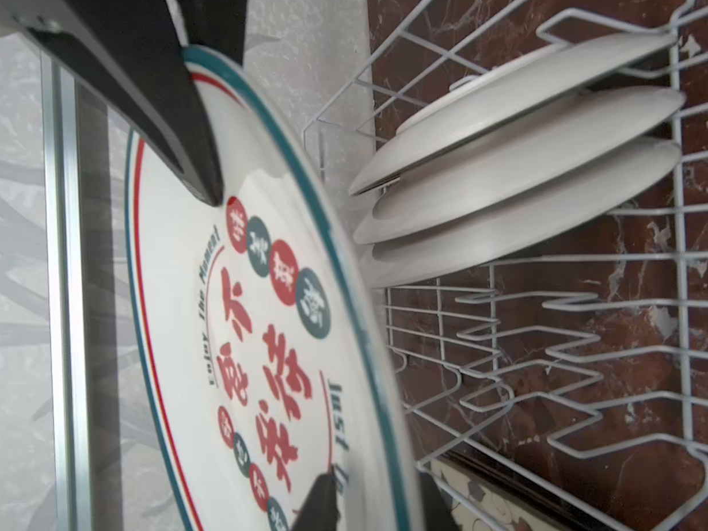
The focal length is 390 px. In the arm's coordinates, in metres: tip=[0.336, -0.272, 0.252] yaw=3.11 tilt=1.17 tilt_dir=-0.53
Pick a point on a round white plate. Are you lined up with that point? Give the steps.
Round white plate: pixel (547, 142)
Where the gripper would land if lowered straight down: (371, 496)
Offset right in the picture ≈ -0.027 m, after correcting for the viewing angle (in raw pixels, the point is right of the landing spot)
Offset up in the picture ≈ 0.099 m
Picture right, in the arm's axes = (cos(yaw), sin(yaw)) = (cos(3.11), sin(3.11)) = (-1.000, 0.032)
Picture up, in the arm's axes = (-sin(yaw), cos(yaw)) = (-0.032, -1.000)
Move = offset right × picture right + offset up × picture up = -0.027 × (-1.000, 0.032) + 0.099 × (-0.032, -1.000) = (0.024, -0.100) m
Target = tip + move = (0.336, -0.272) + (0.024, -0.100) = (0.360, -0.372) m
Distance to move = √(0.024² + (-0.100)²) = 0.103 m
Lined up (within 0.02 m)? 0.103 ≥ 0.02, so no
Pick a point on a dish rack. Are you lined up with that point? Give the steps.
Dish rack: pixel (451, 329)
Where the gripper would land if lowered straight down: (371, 496)
Offset right in the picture ≈ -0.273 m, after correcting for the viewing angle (in raw pixels, the point is right of the landing spot)
Offset up in the picture ≈ -0.015 m, after correcting for the viewing angle (in raw pixels, the point is above the landing spot)
Picture right, in the arm's axes = (cos(yaw), sin(yaw)) = (cos(3.11), sin(3.11)) = (-1.000, 0.032)
Picture up, in the arm's axes = (-sin(yaw), cos(yaw)) = (-0.032, -1.000)
Move = offset right × picture right + offset up × picture up = -0.273 × (-1.000, 0.032) + (-0.015) × (-0.032, -1.000) = (0.273, 0.006) m
Target = tip + move = (0.336, -0.272) + (0.273, 0.006) = (0.609, -0.266) m
Distance to move = √(0.273² + 0.006²) = 0.273 m
Lined up (within 0.02 m)? 0.273 ≥ 0.02, so no
